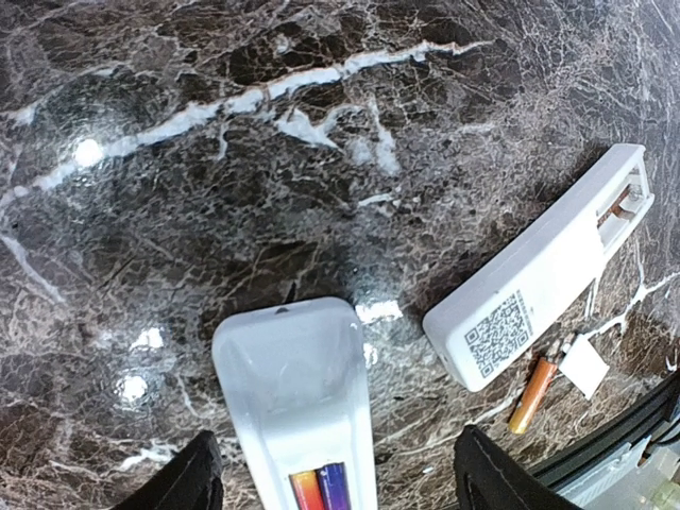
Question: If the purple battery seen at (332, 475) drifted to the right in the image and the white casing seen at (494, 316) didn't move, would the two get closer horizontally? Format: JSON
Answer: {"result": "yes"}

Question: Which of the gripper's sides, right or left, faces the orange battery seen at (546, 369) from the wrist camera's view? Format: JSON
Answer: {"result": "right"}

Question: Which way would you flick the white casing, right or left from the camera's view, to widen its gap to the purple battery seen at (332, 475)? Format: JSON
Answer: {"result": "right"}

